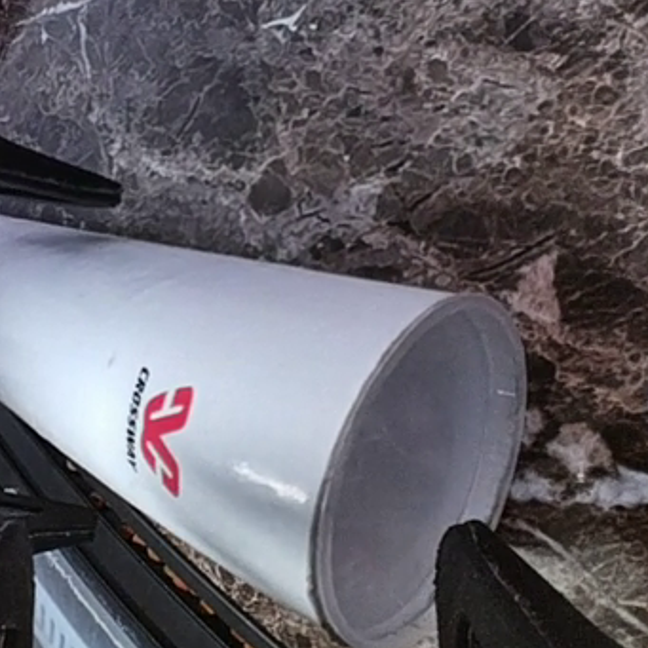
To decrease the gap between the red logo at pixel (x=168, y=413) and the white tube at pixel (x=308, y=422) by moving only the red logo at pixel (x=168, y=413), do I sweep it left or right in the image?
Right.
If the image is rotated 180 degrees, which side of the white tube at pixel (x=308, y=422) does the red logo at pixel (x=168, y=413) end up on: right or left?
Right.
